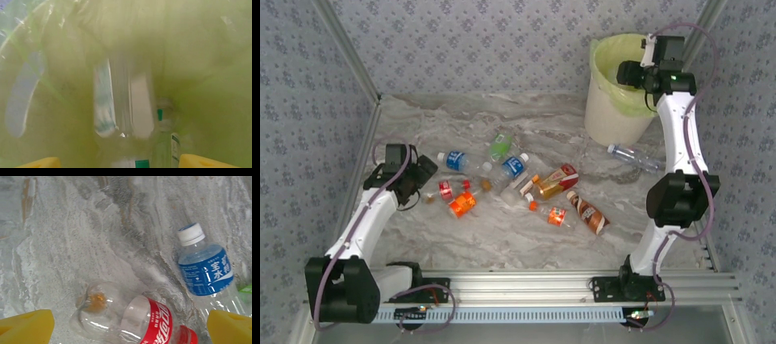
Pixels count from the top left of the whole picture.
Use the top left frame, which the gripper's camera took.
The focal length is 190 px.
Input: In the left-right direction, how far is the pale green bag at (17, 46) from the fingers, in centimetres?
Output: It's 8.7 cm left.
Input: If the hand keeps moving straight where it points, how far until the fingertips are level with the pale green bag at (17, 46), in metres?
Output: The pale green bag at (17, 46): 0.098 m.
